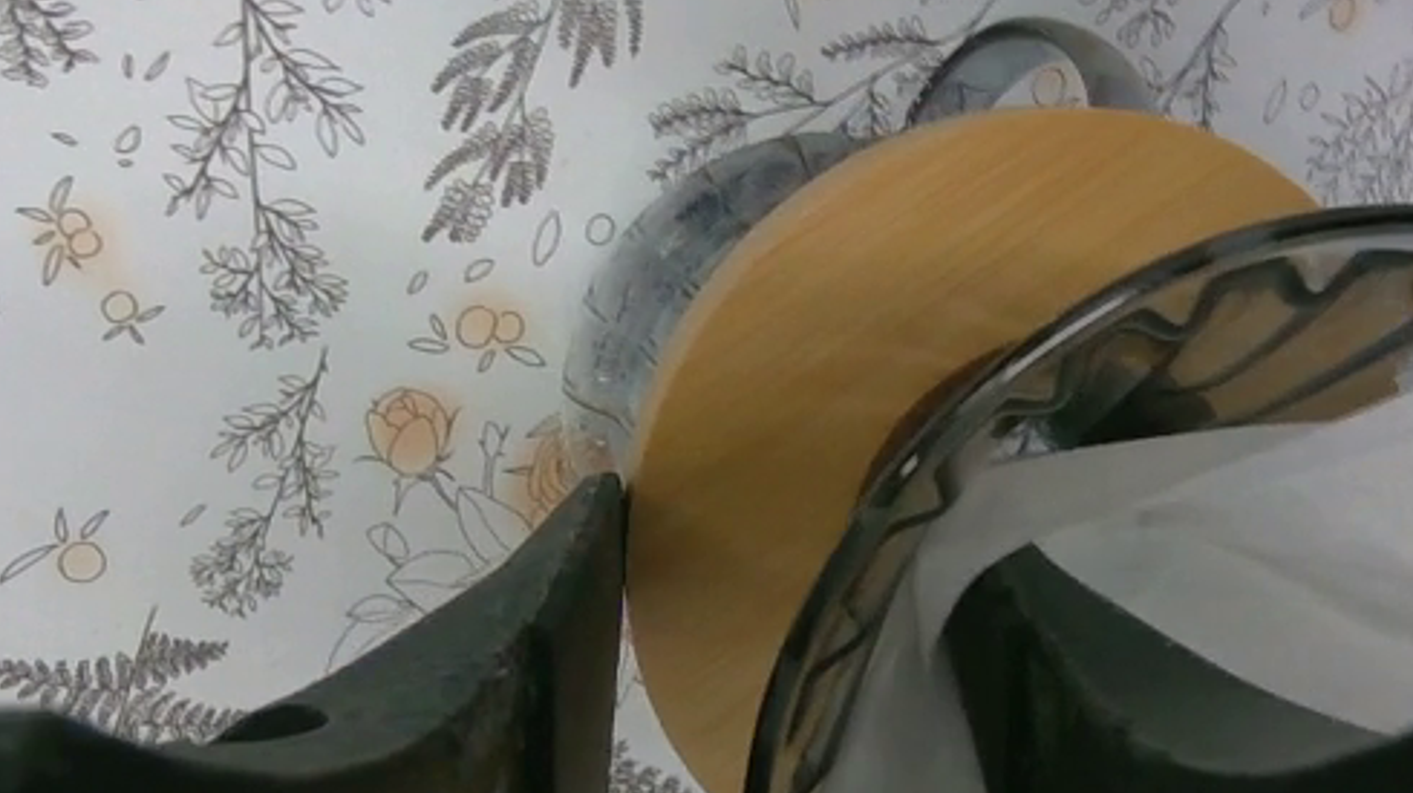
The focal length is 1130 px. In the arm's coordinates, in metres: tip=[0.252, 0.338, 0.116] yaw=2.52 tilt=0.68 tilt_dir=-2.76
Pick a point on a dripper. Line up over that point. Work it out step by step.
Dripper: pixel (875, 520)
Going straight down, the gripper lands at: (780, 506)
Gap right in the image ≈ -0.002 m
Gap up in the image ≈ 0.012 m
Image right, in the arm's axes = (cos(yaw), sin(yaw)) = (cos(2.52), sin(2.52)) = (-0.813, 0.582)
Image up, in the arm's axes = (-sin(yaw), cos(yaw)) = (-0.582, -0.813)
Move = gap right · image right + gap up · image up = -0.002 · (-0.813, 0.582) + 0.012 · (-0.582, -0.813) = (-0.005, -0.011) m
Goal = tip + move = (0.252, 0.338) + (-0.005, -0.011) = (0.247, 0.327) m
Length of the move = √((-0.005)² + (-0.011)²) = 0.012 m
Lined up before moving (within 0.02 m)? 0.012 < 0.02, so yes
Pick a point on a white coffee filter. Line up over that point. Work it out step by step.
White coffee filter: pixel (1322, 514)
Going straight down, the gripper lands at: (780, 506)
Gap right in the image ≈ 0.043 m
Gap up in the image ≈ 0.011 m
Image right, in the arm's axes = (cos(yaw), sin(yaw)) = (cos(2.52), sin(2.52)) = (-0.813, 0.582)
Image up, in the arm's axes = (-sin(yaw), cos(yaw)) = (-0.582, -0.813)
Move = gap right · image right + gap up · image up = 0.043 · (-0.813, 0.582) + 0.011 · (-0.582, -0.813) = (-0.041, 0.016) m
Goal = tip + move = (0.252, 0.338) + (-0.041, 0.016) = (0.211, 0.354) m
Length of the move = √((-0.041)² + 0.016²) = 0.044 m
Lined up before moving (within 0.02 m)? 0.044 ≥ 0.02, so no
